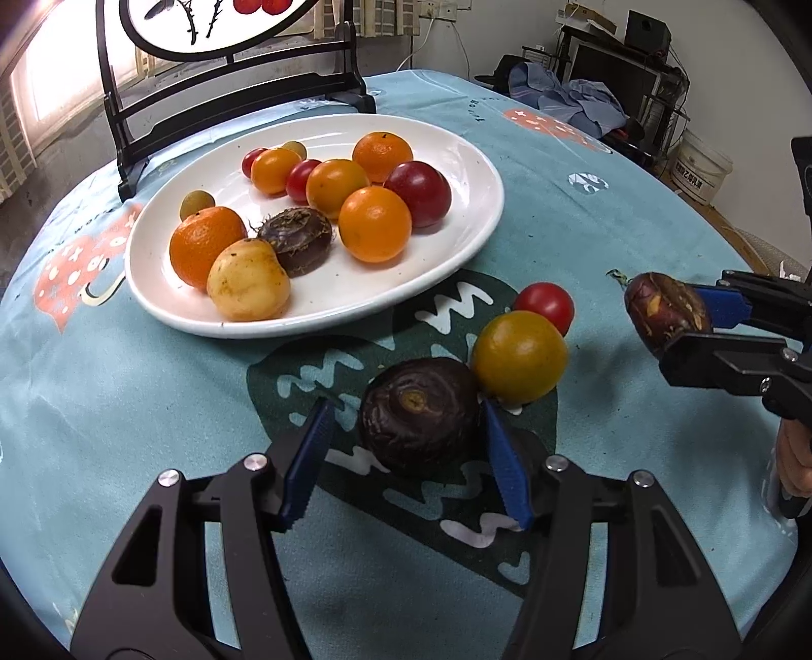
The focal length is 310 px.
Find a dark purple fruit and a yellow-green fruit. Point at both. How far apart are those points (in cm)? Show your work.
Dark purple fruit: at (421, 406), depth ≈ 10.7 cm
Yellow-green fruit: at (520, 351), depth ≈ 10.9 cm
Difference in the image plane ≈ 4.1 cm
Depth difference = 10.9 − 10.7 = 0.2 cm
Total distance = √(difference in the image plane² + depth difference²) = √(4.1² + 0.2²) = 4.1 cm
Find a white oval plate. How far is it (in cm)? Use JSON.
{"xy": [342, 290], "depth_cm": 15.3}
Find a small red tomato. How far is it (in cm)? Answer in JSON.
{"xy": [545, 299], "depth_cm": 13.4}
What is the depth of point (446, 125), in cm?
31.3
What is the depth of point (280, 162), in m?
0.188
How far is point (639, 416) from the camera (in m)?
0.122
